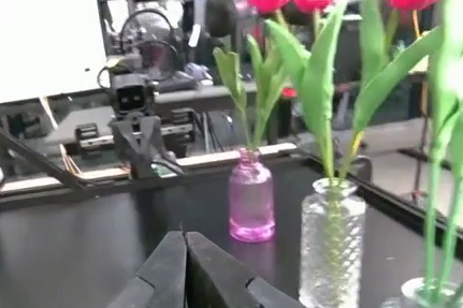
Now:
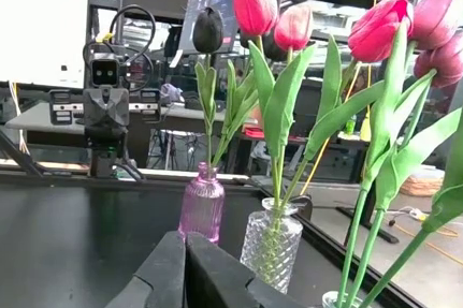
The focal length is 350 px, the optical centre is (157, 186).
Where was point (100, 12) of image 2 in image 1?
[110, 3]
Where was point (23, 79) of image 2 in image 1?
[52, 92]
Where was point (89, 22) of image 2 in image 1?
[102, 17]
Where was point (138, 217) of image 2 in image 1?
[187, 213]
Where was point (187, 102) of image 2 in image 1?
[215, 79]
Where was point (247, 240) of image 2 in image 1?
[306, 229]
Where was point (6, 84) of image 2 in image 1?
[38, 100]
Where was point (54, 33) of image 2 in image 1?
[71, 38]
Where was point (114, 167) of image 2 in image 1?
[154, 166]
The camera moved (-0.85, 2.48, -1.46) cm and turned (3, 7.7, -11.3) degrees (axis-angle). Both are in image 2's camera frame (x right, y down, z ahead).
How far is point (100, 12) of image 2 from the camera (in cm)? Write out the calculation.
Same point in image 1: (110, 3)
Lens distortion: small
With the camera's turn undone = (110, 3) rotated by (-3, -7.7, 11.3) degrees = (98, 12)
Parallax in x = 98 - 100 = -2 px, too small to triangulate
Depth ≈ 325.2 cm
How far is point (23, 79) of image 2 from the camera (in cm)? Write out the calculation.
Same point in image 1: (52, 92)
Lens distortion: small
With the camera's turn undone = (52, 92) rotated by (-3, -7.7, 11.3) degrees = (20, 83)
Parallax in y = 83 - 79 = 4 px, too small to triangulate
Depth ≈ 309.5 cm
